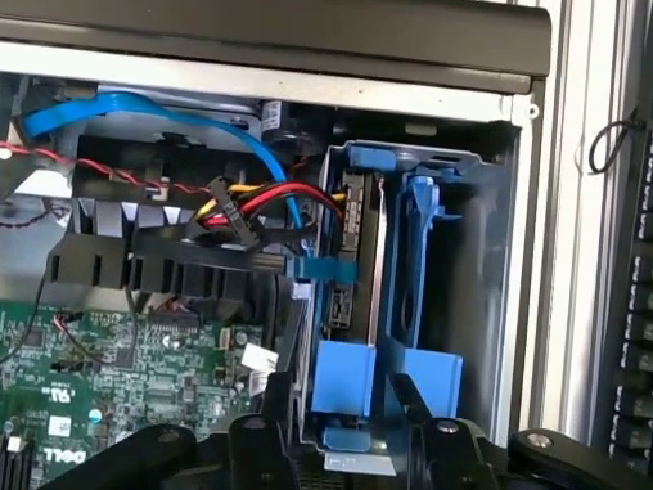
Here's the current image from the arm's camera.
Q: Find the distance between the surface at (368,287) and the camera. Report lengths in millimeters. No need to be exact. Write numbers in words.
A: One hundred ninety-six millimetres
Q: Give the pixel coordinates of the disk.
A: (356,237)
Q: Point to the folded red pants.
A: Not visible
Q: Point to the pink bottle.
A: Not in view
